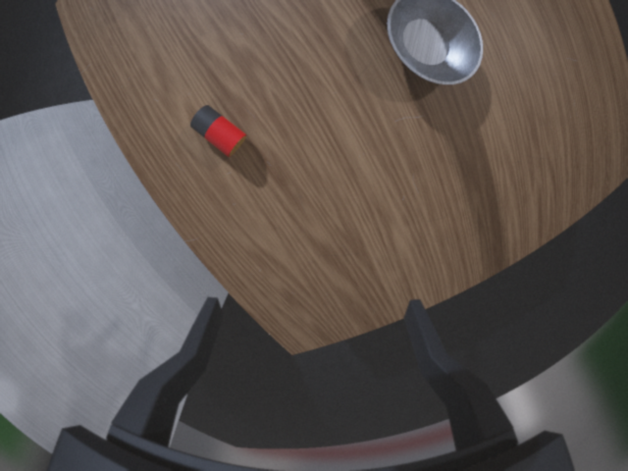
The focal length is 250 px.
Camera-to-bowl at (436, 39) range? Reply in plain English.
0.197 meters or so.
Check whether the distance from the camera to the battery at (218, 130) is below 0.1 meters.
no
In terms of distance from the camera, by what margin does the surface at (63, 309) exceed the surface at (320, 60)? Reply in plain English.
By about 0.092 meters.
